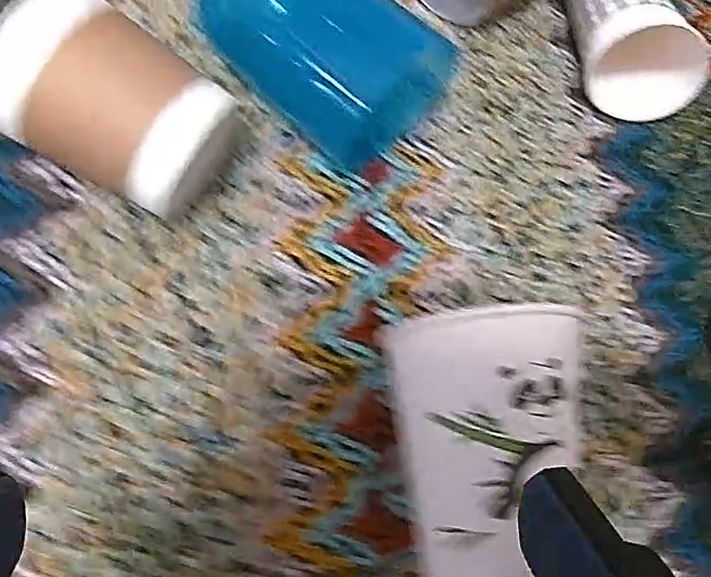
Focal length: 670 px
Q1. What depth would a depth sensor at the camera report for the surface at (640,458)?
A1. 26.5cm

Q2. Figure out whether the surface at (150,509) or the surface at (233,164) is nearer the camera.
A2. the surface at (150,509)

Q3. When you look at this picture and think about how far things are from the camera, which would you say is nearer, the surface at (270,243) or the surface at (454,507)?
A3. the surface at (454,507)

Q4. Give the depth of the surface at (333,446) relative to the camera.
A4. 23.7cm

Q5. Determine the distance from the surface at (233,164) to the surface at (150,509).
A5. 14.2cm

